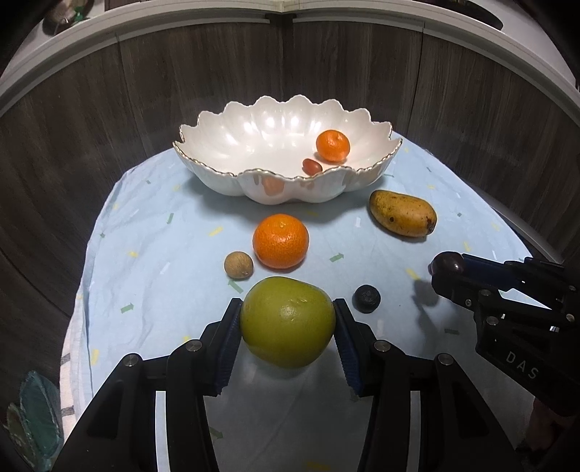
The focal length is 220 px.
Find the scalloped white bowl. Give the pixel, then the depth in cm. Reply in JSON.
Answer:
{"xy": [202, 165], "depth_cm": 16.7}

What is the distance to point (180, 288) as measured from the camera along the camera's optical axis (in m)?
0.17

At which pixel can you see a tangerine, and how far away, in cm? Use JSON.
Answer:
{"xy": [333, 145], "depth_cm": 26.2}

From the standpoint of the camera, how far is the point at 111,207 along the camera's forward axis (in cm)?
23.3

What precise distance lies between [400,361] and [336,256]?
13.0 cm

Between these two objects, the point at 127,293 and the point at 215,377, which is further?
the point at 127,293

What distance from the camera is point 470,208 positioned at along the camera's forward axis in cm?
23.3

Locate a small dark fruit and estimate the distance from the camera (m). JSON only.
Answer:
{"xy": [366, 298], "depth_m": 0.153}

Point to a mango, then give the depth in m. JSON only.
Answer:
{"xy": [402, 212], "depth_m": 0.187}

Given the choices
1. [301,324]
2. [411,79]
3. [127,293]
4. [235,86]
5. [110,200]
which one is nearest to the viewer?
[301,324]

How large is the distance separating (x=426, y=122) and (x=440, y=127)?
3.6 centimetres

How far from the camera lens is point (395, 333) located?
142 millimetres

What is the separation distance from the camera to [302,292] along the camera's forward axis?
97 millimetres

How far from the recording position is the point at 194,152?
24.0 cm

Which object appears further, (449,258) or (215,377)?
(449,258)

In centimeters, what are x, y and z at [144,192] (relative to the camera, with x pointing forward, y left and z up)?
(25.7, 19.8, 7.6)

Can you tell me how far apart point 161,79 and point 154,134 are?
0.12 metres

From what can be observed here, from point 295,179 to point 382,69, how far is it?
1.438 ft

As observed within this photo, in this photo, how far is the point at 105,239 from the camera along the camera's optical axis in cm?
19.6

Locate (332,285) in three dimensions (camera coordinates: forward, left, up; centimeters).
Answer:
(17.2, -3.6, -3.1)

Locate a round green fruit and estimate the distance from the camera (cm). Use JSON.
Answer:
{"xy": [288, 326], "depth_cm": 8.7}

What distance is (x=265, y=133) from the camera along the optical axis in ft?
1.10

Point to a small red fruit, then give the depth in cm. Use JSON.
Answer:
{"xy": [312, 166], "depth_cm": 25.6}
